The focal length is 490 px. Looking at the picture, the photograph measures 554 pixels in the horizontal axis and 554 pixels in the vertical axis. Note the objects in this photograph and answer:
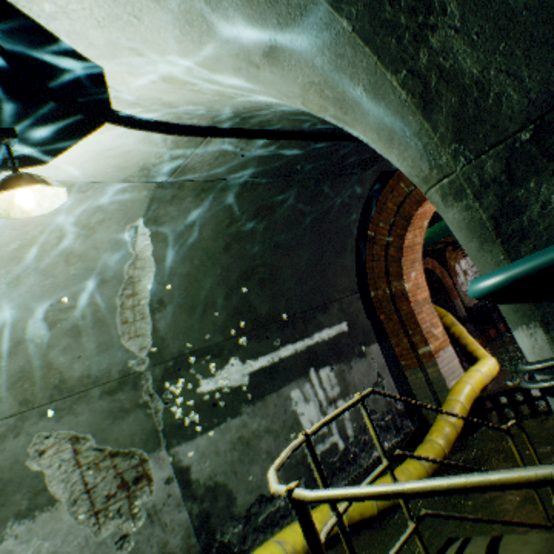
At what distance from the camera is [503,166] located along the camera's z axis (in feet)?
7.42

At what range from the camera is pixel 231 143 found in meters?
4.71

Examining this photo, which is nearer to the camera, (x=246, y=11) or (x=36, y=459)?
(x=246, y=11)

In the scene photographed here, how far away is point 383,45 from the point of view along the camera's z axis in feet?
7.49

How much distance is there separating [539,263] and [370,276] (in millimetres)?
6829

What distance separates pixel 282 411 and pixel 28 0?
5751 mm

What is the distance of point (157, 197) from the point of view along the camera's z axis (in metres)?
5.38

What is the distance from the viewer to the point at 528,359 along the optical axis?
8.28ft

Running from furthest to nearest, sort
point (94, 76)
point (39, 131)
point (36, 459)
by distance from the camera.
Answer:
point (36, 459) > point (39, 131) > point (94, 76)

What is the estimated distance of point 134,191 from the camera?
512 centimetres

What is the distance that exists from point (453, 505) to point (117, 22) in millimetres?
6456

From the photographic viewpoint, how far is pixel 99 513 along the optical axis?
5.42m

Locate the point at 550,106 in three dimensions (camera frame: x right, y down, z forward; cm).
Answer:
(123, -77, 201)

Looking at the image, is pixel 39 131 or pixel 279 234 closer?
pixel 39 131

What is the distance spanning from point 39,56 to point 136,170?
1616mm

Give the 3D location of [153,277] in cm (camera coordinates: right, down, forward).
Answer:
(-138, -2, 603)

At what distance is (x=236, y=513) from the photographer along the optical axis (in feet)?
20.5

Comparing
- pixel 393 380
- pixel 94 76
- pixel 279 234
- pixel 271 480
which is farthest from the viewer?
pixel 393 380

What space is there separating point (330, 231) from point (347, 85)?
5511mm

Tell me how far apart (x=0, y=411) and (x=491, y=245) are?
4653mm

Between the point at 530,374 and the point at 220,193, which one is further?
the point at 220,193

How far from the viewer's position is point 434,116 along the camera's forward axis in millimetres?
2370

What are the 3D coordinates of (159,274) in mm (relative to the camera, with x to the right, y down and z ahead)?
(-1325, -54, 6072)
